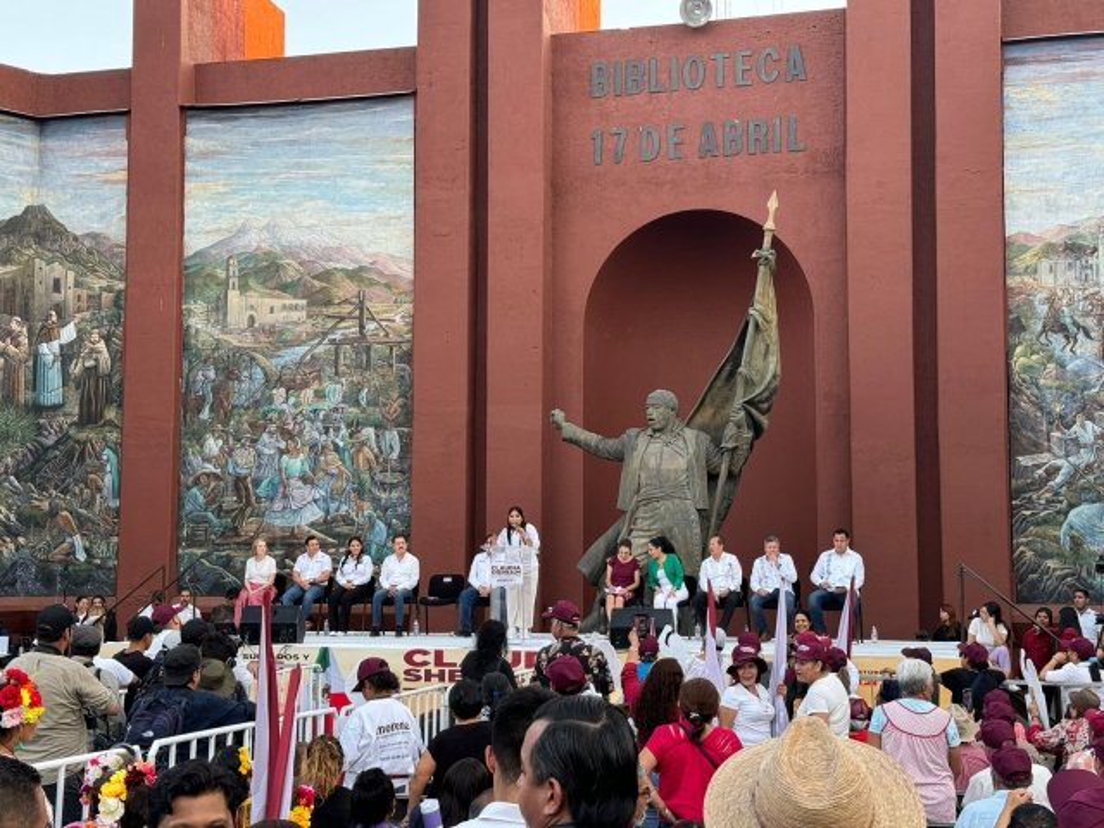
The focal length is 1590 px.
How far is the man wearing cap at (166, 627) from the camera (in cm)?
1166.4
